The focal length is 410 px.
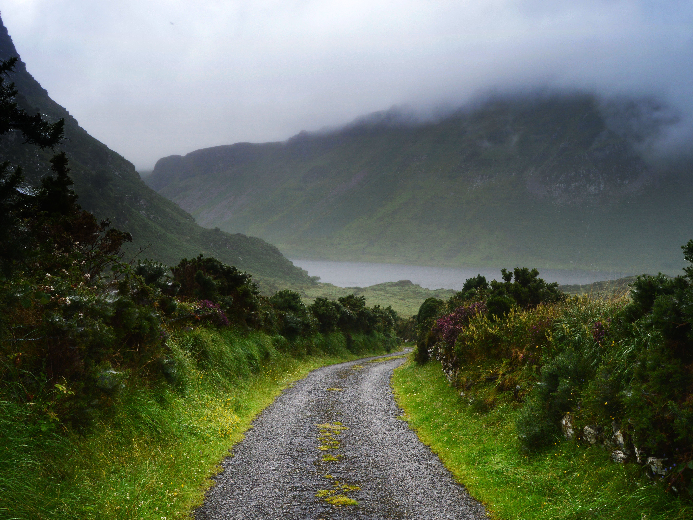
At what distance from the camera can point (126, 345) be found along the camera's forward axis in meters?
8.83

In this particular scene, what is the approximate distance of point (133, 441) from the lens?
691 centimetres

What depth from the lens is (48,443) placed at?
5.46 metres

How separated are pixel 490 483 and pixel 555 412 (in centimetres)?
185

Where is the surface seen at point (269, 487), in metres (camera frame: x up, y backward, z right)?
(-3.63, -6.59, -1.21)

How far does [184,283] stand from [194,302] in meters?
2.15

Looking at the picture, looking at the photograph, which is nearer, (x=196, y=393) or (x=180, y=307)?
(x=196, y=393)

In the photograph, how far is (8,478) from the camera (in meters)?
4.61

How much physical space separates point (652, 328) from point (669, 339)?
1.55ft

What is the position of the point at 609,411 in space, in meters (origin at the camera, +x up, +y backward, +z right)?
(-2.37, -6.29, 4.13)

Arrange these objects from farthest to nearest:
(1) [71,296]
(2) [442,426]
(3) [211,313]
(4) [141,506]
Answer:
1. (3) [211,313]
2. (2) [442,426]
3. (1) [71,296]
4. (4) [141,506]

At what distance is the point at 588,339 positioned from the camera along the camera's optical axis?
8335mm

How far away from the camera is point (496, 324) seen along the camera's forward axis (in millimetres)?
12493

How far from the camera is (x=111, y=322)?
842 centimetres

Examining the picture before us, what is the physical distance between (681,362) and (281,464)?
6539 mm

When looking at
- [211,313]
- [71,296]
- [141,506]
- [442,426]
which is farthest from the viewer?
[211,313]

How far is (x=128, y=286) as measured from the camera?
9165 millimetres

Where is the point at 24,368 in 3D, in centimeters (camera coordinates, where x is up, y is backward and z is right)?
(-156, -606, -461)

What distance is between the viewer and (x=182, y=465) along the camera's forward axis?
6.90m

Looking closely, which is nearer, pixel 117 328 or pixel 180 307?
pixel 117 328

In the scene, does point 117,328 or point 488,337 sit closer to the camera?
point 117,328

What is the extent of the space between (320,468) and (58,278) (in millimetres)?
5752

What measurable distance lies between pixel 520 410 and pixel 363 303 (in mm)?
35012
